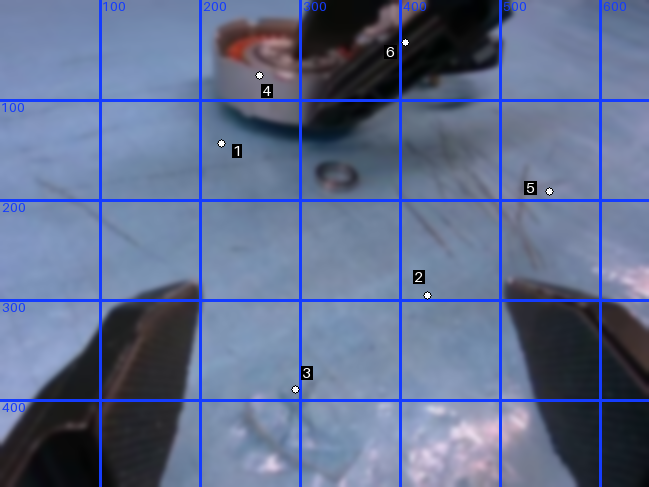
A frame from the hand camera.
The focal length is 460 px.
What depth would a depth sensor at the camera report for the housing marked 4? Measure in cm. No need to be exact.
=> 22 cm
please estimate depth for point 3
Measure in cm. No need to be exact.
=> 13 cm
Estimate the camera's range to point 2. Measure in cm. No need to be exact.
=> 17 cm
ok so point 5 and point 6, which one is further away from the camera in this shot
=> Point 5
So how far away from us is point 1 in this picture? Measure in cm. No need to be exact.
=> 23 cm
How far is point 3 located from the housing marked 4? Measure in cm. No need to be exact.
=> 15 cm
